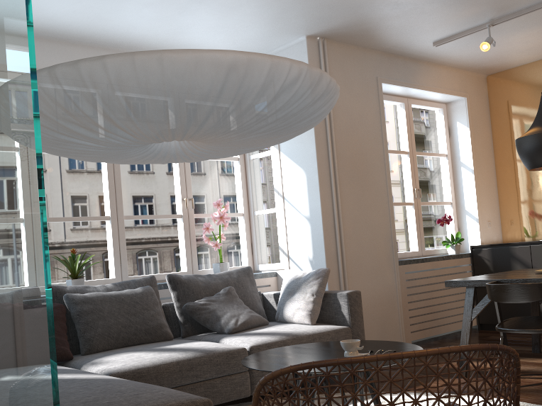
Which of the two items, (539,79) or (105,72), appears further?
(539,79)

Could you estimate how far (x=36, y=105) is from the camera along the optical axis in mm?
832

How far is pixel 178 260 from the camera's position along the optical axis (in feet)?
175

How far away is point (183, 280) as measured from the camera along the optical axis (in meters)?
4.69

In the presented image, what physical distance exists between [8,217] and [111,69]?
1.21 metres

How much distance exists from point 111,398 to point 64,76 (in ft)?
4.18

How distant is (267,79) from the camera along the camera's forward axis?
2193 millimetres

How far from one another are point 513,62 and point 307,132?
282 cm

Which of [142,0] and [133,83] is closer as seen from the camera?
[133,83]

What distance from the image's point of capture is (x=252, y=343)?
3964 mm

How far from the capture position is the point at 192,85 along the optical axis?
2.09 metres

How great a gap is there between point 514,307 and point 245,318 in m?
3.16

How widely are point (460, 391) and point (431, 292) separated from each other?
4.84 metres

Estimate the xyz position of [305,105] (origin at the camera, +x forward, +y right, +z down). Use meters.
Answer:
(2.44, 0.13, -0.37)

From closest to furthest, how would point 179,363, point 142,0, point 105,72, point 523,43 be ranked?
point 105,72
point 179,363
point 142,0
point 523,43

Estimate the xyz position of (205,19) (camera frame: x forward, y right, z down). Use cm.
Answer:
(482, -50, -139)

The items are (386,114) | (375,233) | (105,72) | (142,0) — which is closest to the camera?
(105,72)

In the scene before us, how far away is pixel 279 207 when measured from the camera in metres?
5.64

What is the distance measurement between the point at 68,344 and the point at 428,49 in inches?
168

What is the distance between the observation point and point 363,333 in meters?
4.59

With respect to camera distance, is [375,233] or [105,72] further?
[375,233]

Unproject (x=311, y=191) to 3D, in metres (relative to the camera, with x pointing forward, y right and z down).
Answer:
(5.35, 0.35, -0.09)

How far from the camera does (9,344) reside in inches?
36.2
